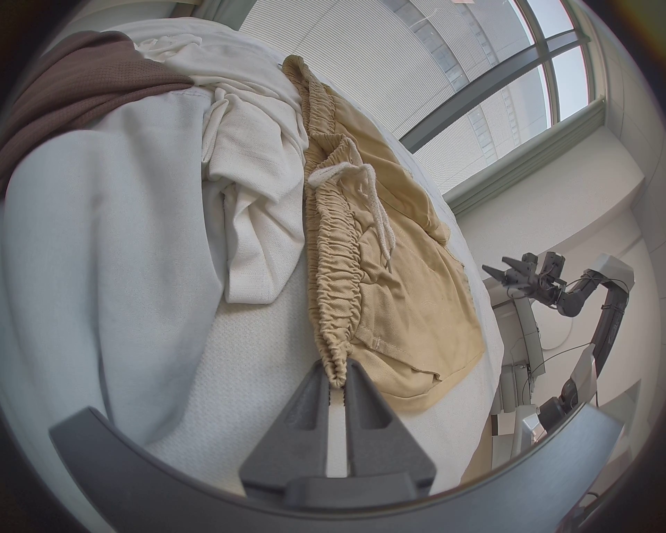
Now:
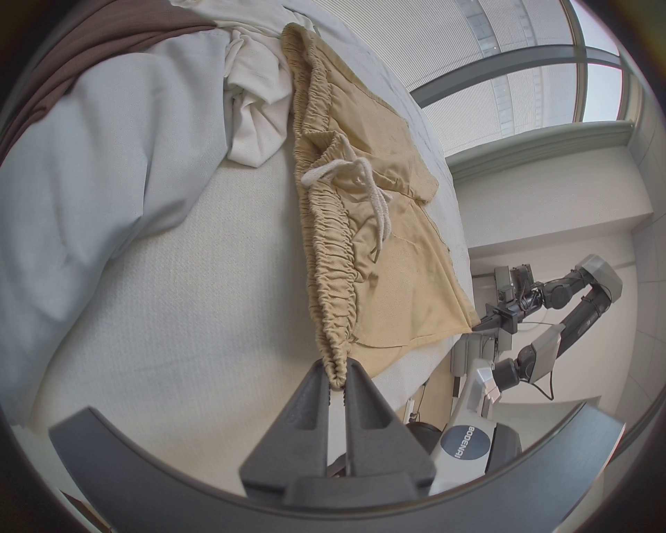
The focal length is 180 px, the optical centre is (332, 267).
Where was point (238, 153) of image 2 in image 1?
[241, 293]
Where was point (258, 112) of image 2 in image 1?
[261, 214]
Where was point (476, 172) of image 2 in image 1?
[472, 204]
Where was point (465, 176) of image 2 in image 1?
[463, 210]
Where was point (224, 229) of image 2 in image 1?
[245, 420]
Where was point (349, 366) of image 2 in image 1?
on the gripper
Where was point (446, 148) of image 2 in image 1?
[440, 188]
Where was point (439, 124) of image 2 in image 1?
[430, 166]
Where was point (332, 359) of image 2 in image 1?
on the gripper
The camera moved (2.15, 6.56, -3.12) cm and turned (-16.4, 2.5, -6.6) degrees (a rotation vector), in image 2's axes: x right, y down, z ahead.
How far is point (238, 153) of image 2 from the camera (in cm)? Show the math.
Same point in image 1: (241, 293)
Lens distortion: too large to triangulate
Depth ~ 10.5 cm
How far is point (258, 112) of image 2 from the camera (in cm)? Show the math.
Same point in image 1: (261, 214)
Lens distortion: too large to triangulate
Depth ~ 10.8 cm
